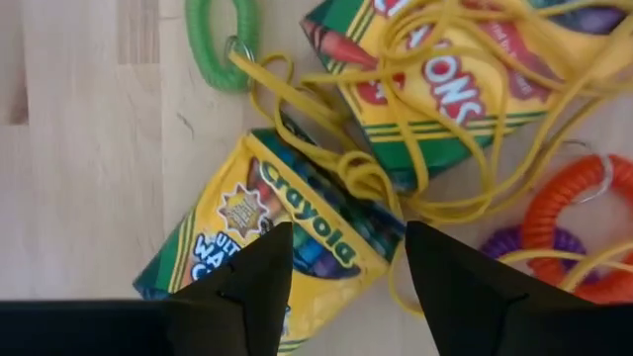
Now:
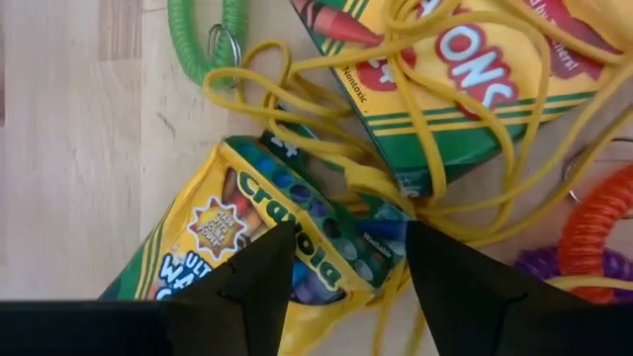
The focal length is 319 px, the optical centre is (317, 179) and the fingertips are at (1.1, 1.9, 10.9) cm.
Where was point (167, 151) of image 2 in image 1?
[187, 148]
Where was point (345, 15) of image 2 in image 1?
[347, 39]
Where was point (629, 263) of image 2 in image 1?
[574, 238]
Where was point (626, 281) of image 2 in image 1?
[572, 252]
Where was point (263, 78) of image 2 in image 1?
[275, 86]
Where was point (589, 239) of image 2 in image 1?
[545, 221]
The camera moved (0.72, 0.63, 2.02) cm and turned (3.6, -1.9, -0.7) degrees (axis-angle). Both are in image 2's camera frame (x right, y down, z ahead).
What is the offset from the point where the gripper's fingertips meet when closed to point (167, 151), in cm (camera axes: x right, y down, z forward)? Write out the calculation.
Same point in image 1: (187, 148)
Lens distortion: small
Corrected for the turn = (187, 148) rotated by (-3.6, 1.9, 0.7) degrees = (200, 167)
Disparity in x = 200 - 167 = 33 px
Pixels from centre = 200 - 317 = -117 px
Depth = (focal length · move right - pixels from centre · move ahead) / disparity = (319 · 0.72 - (-117) · 2.02) / 33 = (229.68 - (-236.34)) / 33 = 466.02 / 33 = 14.1 cm
Right of the camera = (x - centre x) · depth / focal length = (167 - 317) · 14.1 / 319 = -6.6 cm
Down from the camera = (y - centre y) · depth / focal length = (151 - 179) · 14.1 / 319 = -1.2 cm
Offset = (right, down, depth) - fingertips = (-6.6, -1.2, 14.1) - (1.1, 1.9, 10.9) = (-7.7, -3.1, 3.2) cm
Between the fingers? no
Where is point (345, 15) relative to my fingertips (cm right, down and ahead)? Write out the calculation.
Same point in image 1: (347, 39)
Lens distortion: small
Corrected for the turn = (347, 39) rotated by (-3.6, 1.9, 0.7) degrees = (358, 62)
Disparity in y = 62 - 15 = 47 px
Pixels from centre = 62 - 179 = -117 px
Depth = (focal length · move down - pixels from centre · move ahead) / disparity = (319 · 0.63 - (-117) · 2.02) / 47 = (200.97 - (-236.34)) / 47 = 437.31 / 47 = 9.3 cm
Right of the camera = (x - centre x) · depth / focal length = (345 - 317) · 9.3 / 319 = 0.8 cm
Down from the camera = (y - centre y) · depth / focal length = (15 - 179) · 9.3 / 319 = -4.8 cm
Offset = (right, down, depth) - fingertips = (0.8, -4.8, 9.3) - (1.1, 1.9, 10.9) = (-0.3, -6.7, -1.6) cm
Between the fingers? no
